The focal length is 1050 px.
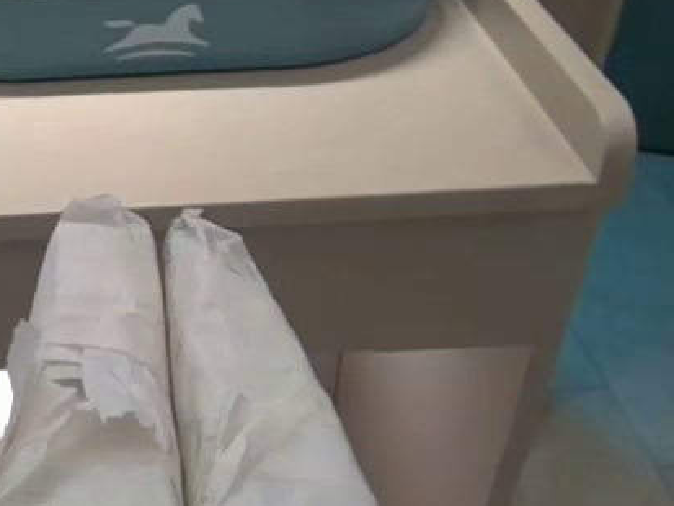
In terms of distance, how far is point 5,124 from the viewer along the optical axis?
0.54 meters

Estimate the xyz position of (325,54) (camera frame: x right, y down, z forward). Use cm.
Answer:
(-1.0, -10.7, 60.5)

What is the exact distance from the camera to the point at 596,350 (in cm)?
177.1

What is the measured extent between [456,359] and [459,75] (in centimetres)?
20.2

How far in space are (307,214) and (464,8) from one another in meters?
0.22

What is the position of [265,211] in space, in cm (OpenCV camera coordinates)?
(-3.5, -1.9, 49.7)

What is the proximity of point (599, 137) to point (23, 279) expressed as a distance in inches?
10.66

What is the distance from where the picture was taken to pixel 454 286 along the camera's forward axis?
0.56 metres

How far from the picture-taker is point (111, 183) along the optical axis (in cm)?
49.7

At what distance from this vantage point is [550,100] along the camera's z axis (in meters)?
0.57

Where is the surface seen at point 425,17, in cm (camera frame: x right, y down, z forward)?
(4.6, -13.6, 66.0)

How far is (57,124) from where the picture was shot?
53.8 centimetres

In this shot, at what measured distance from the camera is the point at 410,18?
63.4 cm

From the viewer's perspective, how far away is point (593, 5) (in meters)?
1.26

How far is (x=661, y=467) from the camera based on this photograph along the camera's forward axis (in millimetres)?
1613
